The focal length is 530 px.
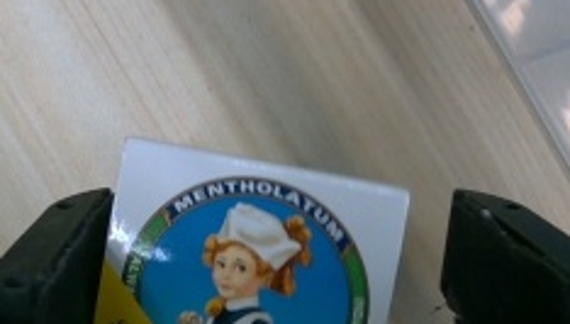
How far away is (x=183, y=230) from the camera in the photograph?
8.2cm

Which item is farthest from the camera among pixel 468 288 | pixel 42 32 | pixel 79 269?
pixel 42 32

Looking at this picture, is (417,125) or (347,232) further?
(417,125)

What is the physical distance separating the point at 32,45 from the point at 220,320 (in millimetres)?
96

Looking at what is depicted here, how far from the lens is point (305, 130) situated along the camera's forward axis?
0.145 metres

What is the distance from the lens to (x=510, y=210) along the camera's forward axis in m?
0.095

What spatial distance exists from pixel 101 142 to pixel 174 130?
0.021 metres

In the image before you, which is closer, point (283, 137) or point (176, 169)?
point (176, 169)

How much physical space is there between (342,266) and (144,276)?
1.51 inches

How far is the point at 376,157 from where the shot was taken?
146mm

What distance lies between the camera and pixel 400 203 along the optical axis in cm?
8.8

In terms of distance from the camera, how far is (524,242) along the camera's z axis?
0.085 meters

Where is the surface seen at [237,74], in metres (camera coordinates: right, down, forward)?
(-0.013, -0.024, 0.144)

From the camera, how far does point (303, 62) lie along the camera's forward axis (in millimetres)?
145

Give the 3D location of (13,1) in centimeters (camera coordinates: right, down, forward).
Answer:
(-7.4, -4.4, 14.1)

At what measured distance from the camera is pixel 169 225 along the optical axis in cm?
8.2

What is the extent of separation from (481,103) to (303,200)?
84mm
